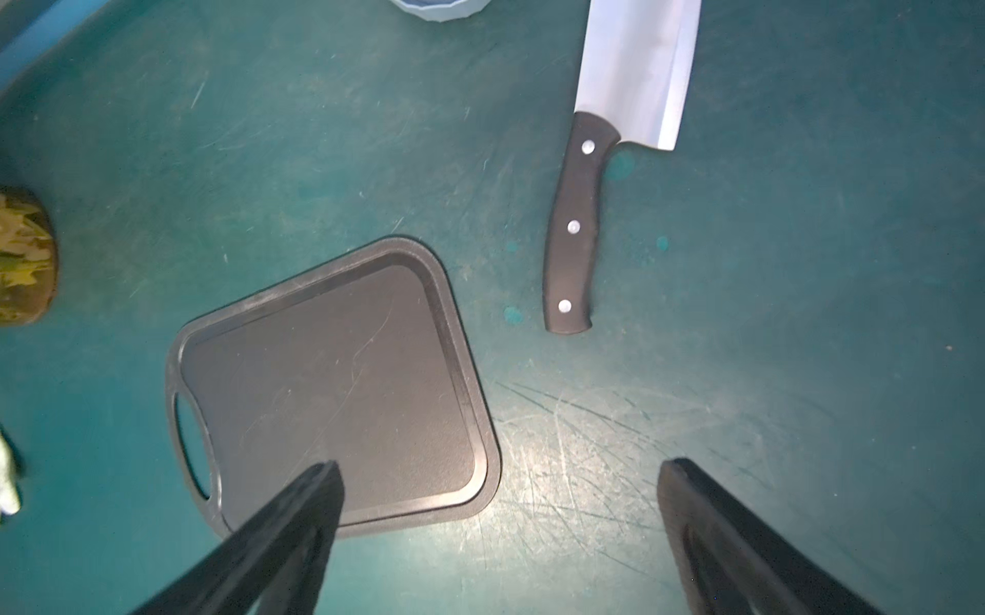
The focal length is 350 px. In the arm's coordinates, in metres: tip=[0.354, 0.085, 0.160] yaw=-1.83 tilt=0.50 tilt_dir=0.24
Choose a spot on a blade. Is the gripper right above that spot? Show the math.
Blade: at (641, 35)
Going straight down, the gripper lands at: (552, 373)
Error right in the picture ≈ 0.052 m
Error up in the picture ≈ 0.203 m
Picture right, in the arm's axes = (cos(yaw), sin(yaw)) = (cos(-1.83), sin(-1.83)) = (-0.256, -0.967)
Picture up, in the arm's axes = (-sin(yaw), cos(yaw)) = (0.967, -0.256)
Move = error right * picture right + error up * picture up = 0.052 * (-0.256, -0.967) + 0.203 * (0.967, -0.256) = (0.183, -0.102) m
New position = tip + move = (0.354, 0.085) + (0.183, -0.102) = (0.537, -0.017) m
Distance to move = sqrt(0.183^2 + (-0.102)^2) = 0.210 m
Lined up (within 0.02 m)? 0.210 >= 0.02, so no
